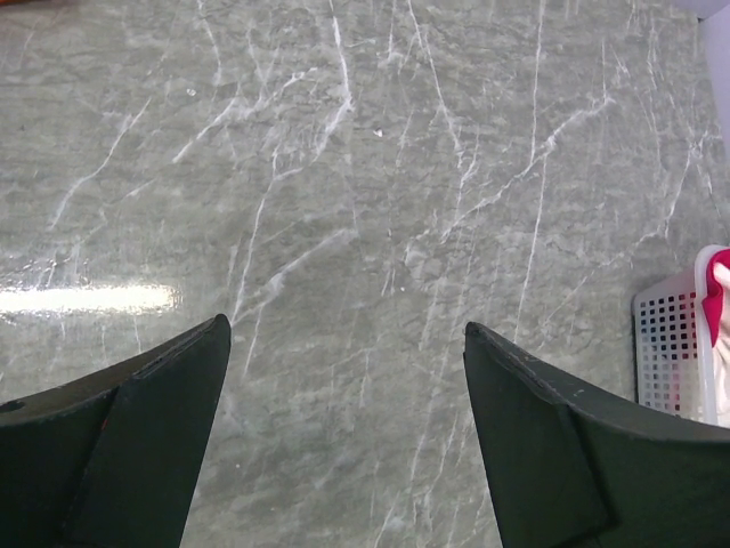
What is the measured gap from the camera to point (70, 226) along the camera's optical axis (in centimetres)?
33.0

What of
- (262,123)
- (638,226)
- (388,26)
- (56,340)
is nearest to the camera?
(56,340)

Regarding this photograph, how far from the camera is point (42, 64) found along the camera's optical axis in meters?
0.34

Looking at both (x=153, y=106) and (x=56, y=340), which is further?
(x=153, y=106)

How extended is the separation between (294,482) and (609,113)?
593mm

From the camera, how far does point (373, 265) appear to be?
16.56 inches

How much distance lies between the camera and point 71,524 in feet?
0.24

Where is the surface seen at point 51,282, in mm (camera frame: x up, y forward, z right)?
(-4, 320, -225)

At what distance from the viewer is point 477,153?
493mm

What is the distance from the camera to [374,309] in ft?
1.36

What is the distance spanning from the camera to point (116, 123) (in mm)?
355

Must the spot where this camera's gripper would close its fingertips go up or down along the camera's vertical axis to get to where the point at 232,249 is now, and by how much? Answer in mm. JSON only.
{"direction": "up", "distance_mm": 41}

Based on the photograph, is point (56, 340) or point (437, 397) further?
point (437, 397)

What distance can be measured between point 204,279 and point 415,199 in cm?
21.8

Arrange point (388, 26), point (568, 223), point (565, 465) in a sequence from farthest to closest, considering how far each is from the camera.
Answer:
1. point (568, 223)
2. point (388, 26)
3. point (565, 465)

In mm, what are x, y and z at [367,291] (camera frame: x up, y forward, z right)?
(-14, 414, 4)

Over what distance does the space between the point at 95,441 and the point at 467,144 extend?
47.5 cm

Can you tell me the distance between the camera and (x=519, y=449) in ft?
0.32

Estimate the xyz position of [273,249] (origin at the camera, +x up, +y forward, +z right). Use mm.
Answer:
(24, 386, -78)

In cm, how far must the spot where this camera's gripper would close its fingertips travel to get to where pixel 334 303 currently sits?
25.1

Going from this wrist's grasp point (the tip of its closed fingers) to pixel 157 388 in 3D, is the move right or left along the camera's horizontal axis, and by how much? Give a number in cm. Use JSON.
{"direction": "left", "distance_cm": 4.0}

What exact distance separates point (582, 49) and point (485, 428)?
2.103 ft

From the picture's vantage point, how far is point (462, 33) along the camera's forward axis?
1.694 feet

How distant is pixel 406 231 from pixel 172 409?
35.4cm

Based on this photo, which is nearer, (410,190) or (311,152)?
(311,152)

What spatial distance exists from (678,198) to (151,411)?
73.0 cm

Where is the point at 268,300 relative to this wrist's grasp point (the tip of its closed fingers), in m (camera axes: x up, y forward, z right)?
(-0.002, 0.228, -0.074)
